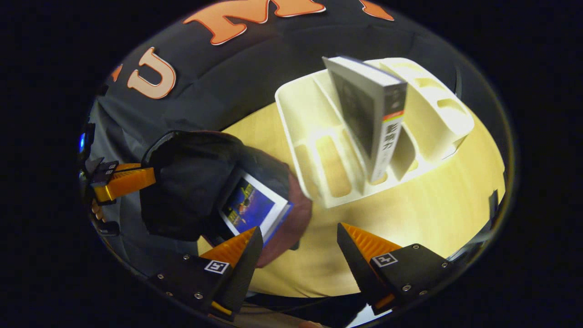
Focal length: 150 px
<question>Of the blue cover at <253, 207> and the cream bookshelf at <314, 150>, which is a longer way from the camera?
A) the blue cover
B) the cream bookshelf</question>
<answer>B)</answer>
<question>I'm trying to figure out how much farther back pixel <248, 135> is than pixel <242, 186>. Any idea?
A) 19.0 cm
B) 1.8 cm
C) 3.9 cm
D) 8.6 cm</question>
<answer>A)</answer>
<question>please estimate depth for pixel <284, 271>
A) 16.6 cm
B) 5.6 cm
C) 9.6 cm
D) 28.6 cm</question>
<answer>D)</answer>
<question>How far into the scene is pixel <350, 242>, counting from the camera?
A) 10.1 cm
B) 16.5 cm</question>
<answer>A)</answer>
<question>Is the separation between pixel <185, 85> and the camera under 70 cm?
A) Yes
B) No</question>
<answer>A)</answer>
